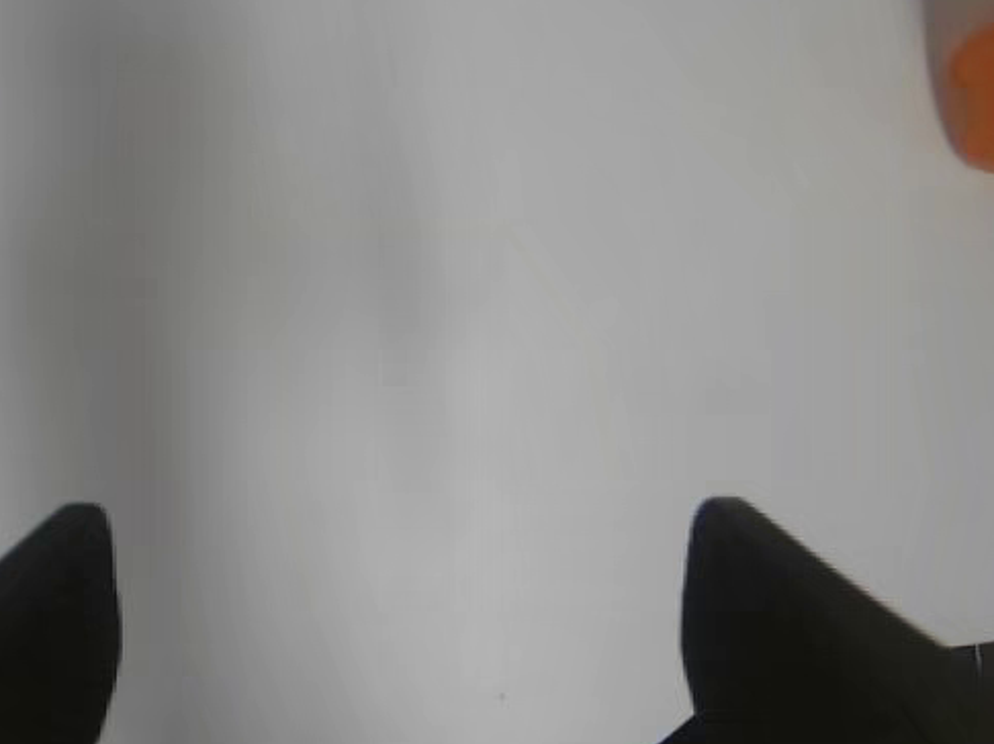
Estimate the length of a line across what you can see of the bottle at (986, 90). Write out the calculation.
Real size ≈ 4.5 cm
Endpoints: (986, 25), (986, 170)
Size in the image = 170 − 25 = 145 px
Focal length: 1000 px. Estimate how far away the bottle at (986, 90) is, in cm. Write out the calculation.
Distance from the camera = focal length × real size / size in the image = 1000 × 4.5 / 145 = 31.0 cm
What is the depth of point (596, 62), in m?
0.320
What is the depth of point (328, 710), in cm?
32.1
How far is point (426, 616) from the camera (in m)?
0.321
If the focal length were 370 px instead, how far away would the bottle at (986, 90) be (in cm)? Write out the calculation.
Distance from the camera = focal length × real size / size in the image = 370 × 4.5 / 145 = 11.5 cm
